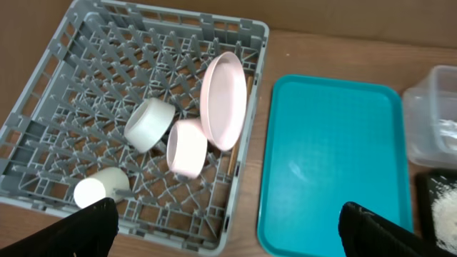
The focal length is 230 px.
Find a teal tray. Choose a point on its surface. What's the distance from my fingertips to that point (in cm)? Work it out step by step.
Where the fingertips would meet: pixel (227, 211), depth ≈ 9.5 cm
Teal tray: pixel (335, 163), depth ≈ 51.4 cm
Ahead = object depth - fingertip depth = 51.4 - 9.5 = 41.9 cm
Right of the fingertips ≈ 23.8 cm
Down from the fingertips ≈ 4.3 cm
Straight-line distance = √(ahead² + right² + down²) = √(41.9² + 23.8² + 4.3²) = 48.4 cm
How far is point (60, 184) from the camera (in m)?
0.514
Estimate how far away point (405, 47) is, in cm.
61.0
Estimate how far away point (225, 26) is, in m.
0.549
